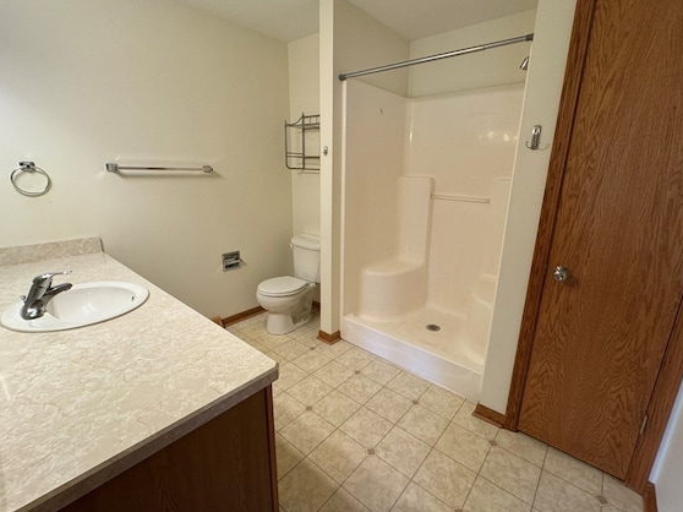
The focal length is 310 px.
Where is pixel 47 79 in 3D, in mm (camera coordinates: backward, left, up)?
(-1621, 1447, 874)

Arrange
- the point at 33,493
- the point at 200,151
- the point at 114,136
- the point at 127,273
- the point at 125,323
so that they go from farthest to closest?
the point at 200,151 → the point at 114,136 → the point at 127,273 → the point at 125,323 → the point at 33,493

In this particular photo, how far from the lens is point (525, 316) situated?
1420mm

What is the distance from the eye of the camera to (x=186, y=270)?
2348 mm

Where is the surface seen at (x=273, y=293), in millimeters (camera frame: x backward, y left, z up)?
(-2401, 504, -279)

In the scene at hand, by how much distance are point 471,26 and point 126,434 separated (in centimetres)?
282

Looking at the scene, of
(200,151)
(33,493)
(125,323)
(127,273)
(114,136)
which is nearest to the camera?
(33,493)

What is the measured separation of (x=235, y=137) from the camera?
239cm

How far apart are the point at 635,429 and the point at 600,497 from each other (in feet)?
1.06

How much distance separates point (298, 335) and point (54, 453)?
1.99 m

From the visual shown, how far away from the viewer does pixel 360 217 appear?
233cm

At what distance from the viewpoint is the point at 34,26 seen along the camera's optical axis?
5.11 ft

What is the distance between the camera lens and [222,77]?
2.24 metres

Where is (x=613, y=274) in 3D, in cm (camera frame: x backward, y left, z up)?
(-119, -108, -7)

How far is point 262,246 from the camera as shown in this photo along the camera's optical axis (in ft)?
9.11

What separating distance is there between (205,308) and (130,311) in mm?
1468

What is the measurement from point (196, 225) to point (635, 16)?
251 centimetres

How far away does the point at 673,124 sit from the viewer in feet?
3.31

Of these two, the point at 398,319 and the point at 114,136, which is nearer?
the point at 114,136

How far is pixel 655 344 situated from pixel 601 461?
0.61 metres

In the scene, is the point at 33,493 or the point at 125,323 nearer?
the point at 33,493

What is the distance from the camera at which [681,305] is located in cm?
109
